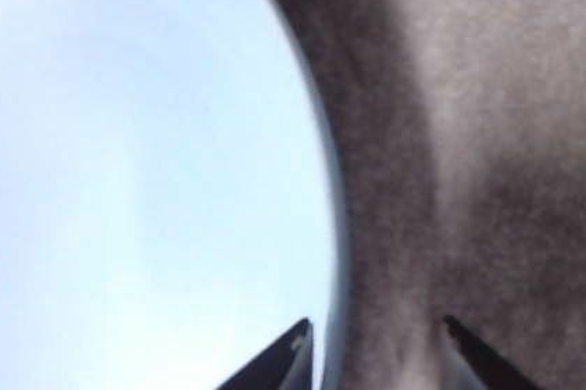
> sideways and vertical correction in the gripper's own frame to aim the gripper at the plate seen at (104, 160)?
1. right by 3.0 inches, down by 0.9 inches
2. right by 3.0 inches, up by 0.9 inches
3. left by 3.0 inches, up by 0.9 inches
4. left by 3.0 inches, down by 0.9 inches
3. left by 3.0 inches, up by 0.9 inches
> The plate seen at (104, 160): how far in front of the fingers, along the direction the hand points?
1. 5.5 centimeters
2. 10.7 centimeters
1. 5.5 centimeters
